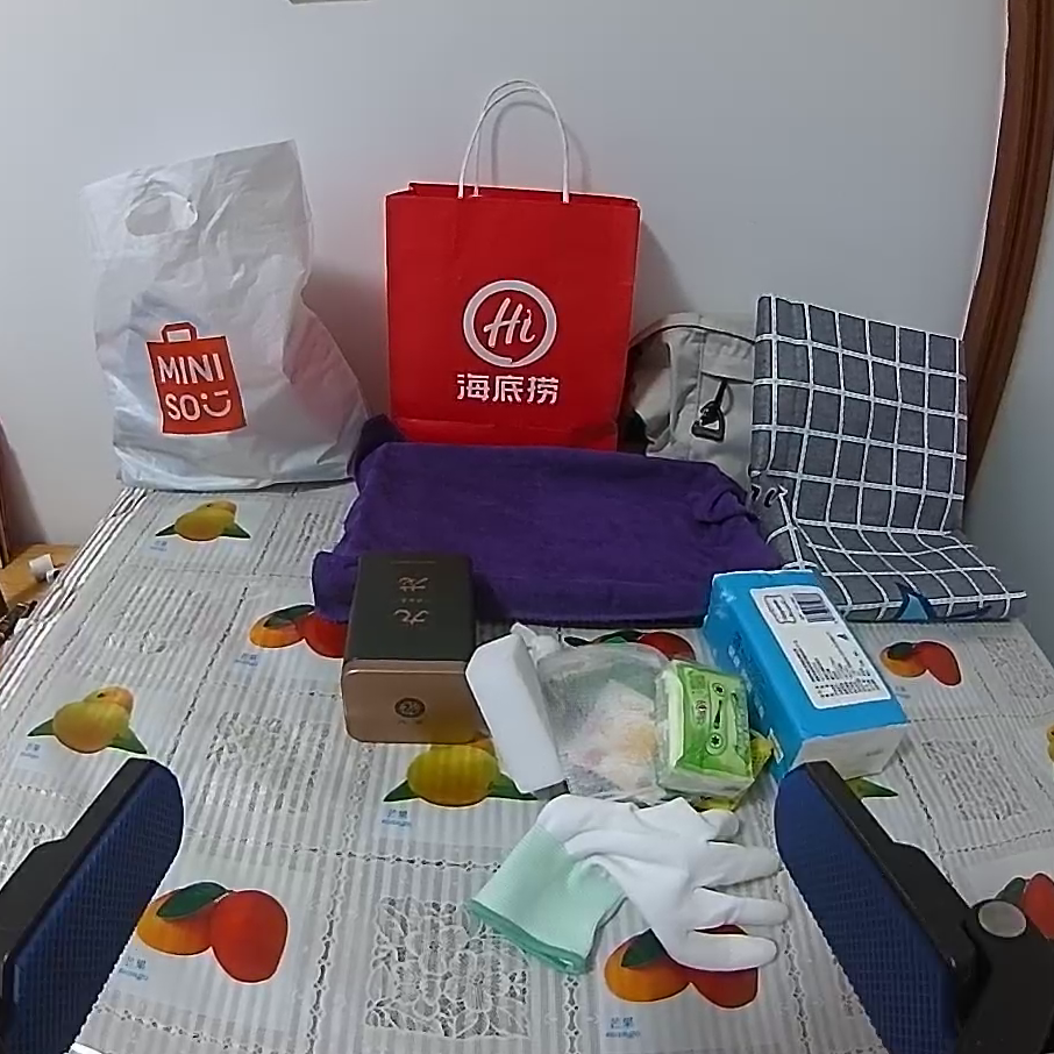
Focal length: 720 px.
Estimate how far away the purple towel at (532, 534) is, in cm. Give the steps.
True size ≈ 35.5 cm
Edges: (344, 530), (764, 540)
Size in pixels = √((764 − 344)² + (540 − 530)²) = 420 px
Depth = focal length × true size ÷ size in pixels = 720 × 35.5 ÷ 420 = 60.9 cm
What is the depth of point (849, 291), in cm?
71.8
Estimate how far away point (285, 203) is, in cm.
50.4
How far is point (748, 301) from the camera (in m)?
0.73
